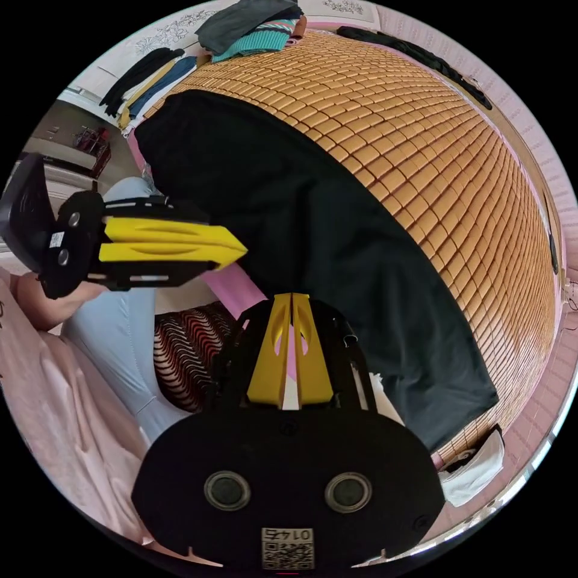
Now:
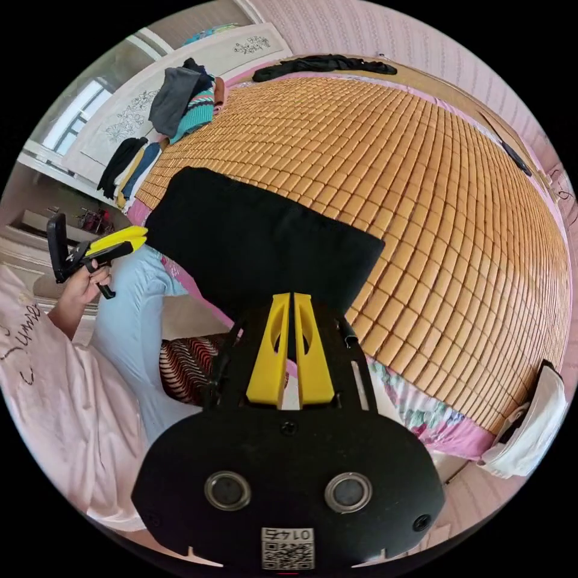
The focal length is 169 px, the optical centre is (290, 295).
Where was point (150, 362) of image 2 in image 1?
[144, 361]
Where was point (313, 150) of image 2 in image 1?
[433, 160]
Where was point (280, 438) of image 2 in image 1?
on the gripper
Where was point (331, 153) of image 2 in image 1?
[449, 177]
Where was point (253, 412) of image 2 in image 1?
on the gripper
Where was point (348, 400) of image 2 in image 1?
on the gripper
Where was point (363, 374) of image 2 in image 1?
on the gripper
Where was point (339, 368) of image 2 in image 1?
on the gripper
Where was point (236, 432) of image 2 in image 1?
on the gripper
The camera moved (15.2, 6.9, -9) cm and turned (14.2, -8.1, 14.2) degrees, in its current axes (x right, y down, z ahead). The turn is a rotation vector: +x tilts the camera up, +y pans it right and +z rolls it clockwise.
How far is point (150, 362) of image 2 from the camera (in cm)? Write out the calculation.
Same point in image 1: (144, 361)
Lens distortion: too large to triangulate
Estimated depth ≈ 29.5 cm
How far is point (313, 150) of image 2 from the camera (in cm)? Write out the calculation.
Same point in image 1: (433, 160)
Lens distortion: too large to triangulate
Estimated depth ≈ 27.2 cm
